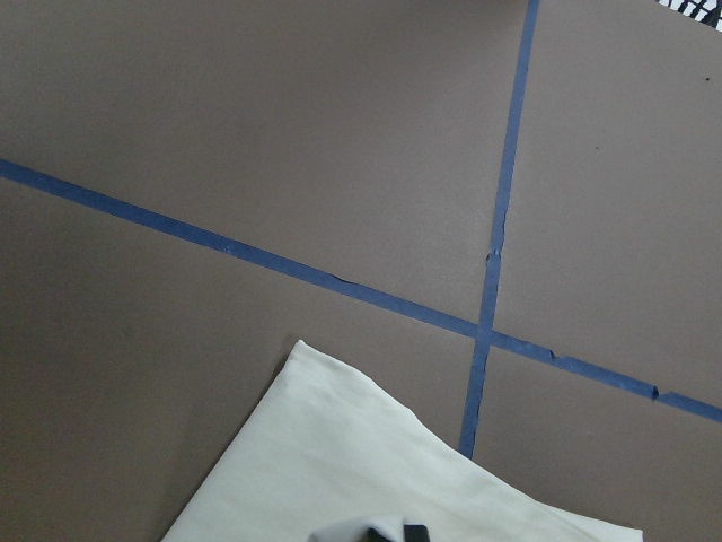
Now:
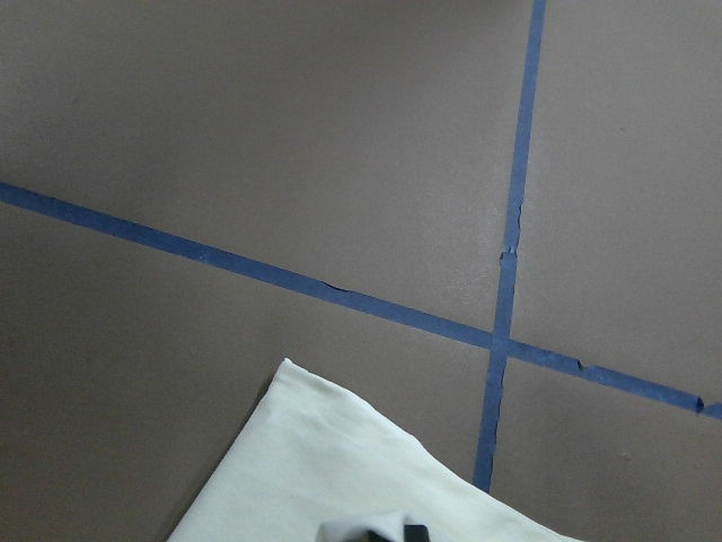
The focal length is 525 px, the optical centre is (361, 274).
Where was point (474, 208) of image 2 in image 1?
[465, 214]
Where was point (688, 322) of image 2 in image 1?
[648, 321]
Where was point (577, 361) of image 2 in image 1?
[550, 352]
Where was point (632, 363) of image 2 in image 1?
[597, 354]
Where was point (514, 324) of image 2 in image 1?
[497, 318]
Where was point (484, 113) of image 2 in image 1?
[476, 129]
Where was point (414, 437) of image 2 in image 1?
[410, 410]
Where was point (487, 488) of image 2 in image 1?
[471, 456]
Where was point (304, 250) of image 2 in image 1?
[315, 245]
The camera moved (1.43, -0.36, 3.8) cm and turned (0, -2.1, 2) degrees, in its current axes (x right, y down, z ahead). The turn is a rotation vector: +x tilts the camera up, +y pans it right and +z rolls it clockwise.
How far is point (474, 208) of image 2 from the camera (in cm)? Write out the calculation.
Same point in image 1: (465, 214)
Lens distortion: small
With the camera's turn undone = (465, 214) rotated by (0, 2.1, -2) degrees = (483, 210)
Parallax in x = 483 − 474 = 9 px, too small to triangulate
Depth by eye ≈ 31.9 cm
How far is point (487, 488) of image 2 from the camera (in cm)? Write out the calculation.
Same point in image 1: (471, 456)
Lens distortion: small
With the camera's turn undone = (471, 456) rotated by (0, 2.1, -2) degrees = (498, 453)
Parallax in y = 453 − 488 = -35 px
Pixels from centre = 453 − 274 = 179 px
Depth = (focal length × move down − pixels from centre × move ahead) ÷ parallax = (525 × (-0.36) − 179 × 3.8) ÷ (-35) = (-189 − 680.2) ÷ (-35) = -869.2 ÷ (-35) = 24.8 cm
